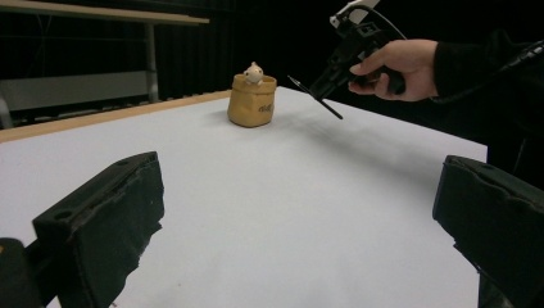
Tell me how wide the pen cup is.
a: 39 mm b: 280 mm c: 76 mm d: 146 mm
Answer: c
